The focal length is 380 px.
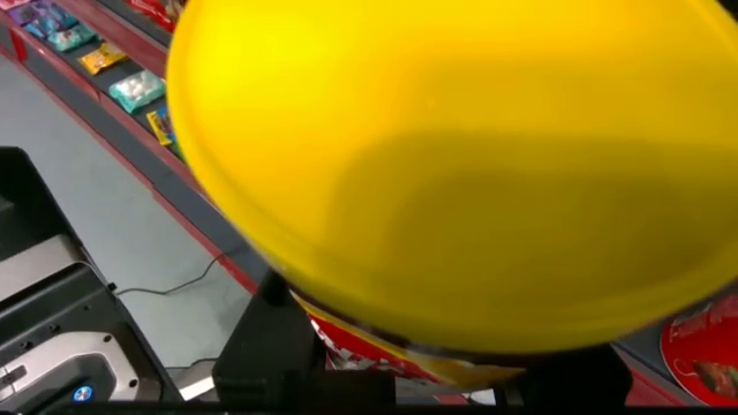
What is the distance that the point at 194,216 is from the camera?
128.2cm

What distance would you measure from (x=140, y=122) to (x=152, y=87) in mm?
118

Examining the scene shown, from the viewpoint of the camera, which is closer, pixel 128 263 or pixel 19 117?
pixel 128 263

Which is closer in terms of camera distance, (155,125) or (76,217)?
(155,125)

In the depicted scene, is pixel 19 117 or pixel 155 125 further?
pixel 19 117

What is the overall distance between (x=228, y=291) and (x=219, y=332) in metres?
0.131

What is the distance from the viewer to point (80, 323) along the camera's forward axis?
0.416 m

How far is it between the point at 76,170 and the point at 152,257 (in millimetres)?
564

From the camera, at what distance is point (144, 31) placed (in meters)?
0.506

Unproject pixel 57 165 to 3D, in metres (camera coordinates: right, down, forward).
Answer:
(-1.267, -0.181, 1.530)

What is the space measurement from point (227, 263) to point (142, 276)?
35.1cm

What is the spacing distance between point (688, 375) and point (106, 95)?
1.266 metres

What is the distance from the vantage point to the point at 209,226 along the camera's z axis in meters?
1.256

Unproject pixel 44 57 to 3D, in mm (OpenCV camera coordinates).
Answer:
(-1050, -495, 1220)

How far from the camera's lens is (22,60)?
175.3 centimetres

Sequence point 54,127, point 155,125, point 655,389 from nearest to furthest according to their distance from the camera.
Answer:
point 655,389, point 155,125, point 54,127

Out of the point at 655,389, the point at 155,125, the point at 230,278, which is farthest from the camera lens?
the point at 230,278

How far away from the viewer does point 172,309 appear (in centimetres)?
124.7

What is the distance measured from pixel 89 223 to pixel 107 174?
0.214 meters

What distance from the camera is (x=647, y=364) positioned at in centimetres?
26.2

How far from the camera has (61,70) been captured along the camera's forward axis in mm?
1179

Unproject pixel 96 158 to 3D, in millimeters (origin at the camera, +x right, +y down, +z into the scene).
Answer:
(-1116, -211, 1541)

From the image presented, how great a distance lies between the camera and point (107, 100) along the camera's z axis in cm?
102.1
